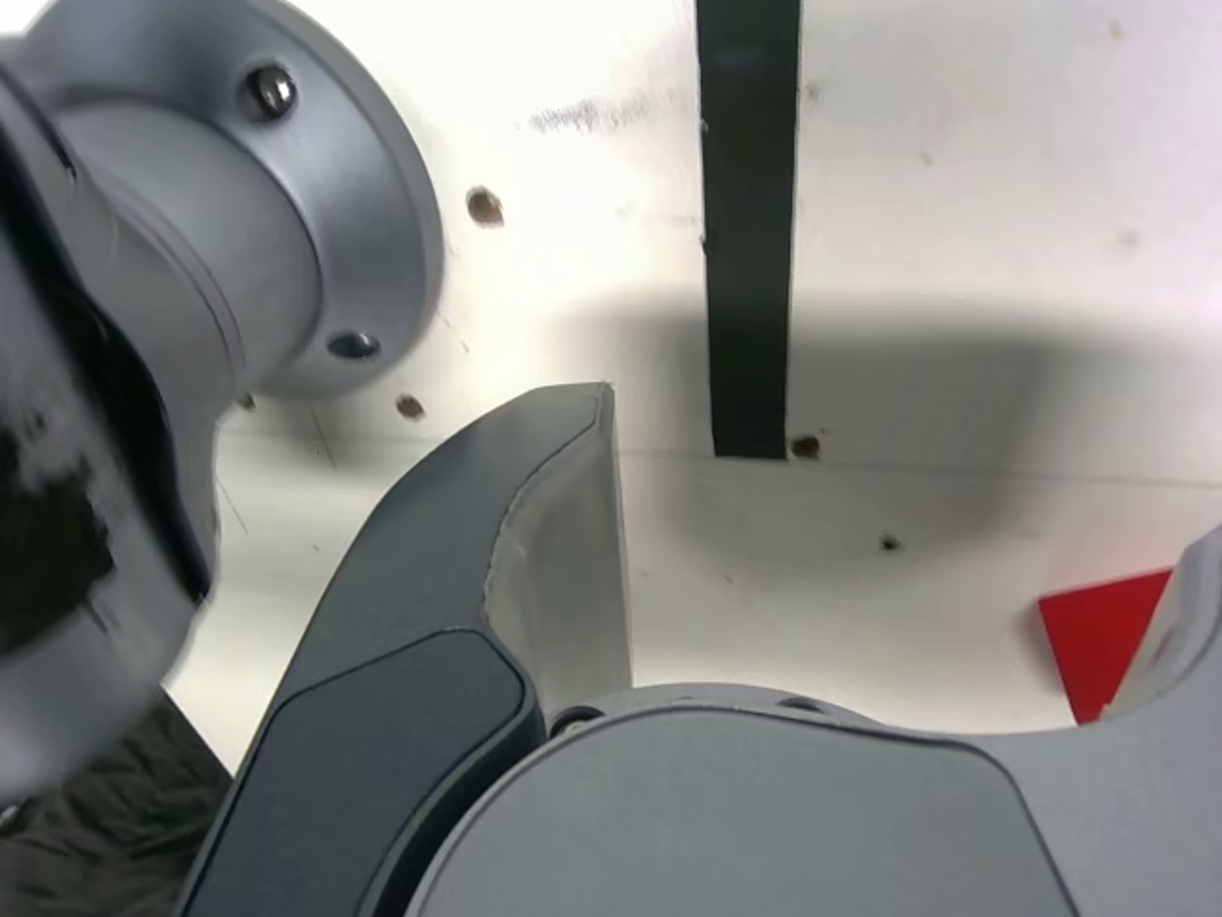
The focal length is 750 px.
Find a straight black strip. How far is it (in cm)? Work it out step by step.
Position in the image: (751, 213)
Edges: (703, 230), (791, 230)
Span in pixels = 791 - 703 = 88 px
Real span ≈ 2.0 cm
Distance = focal length * real span / span in pixels = 750 * 2.0 / 88 = 17.0 cm
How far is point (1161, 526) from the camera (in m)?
0.20
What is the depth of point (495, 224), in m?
0.18
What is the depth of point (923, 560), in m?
0.22
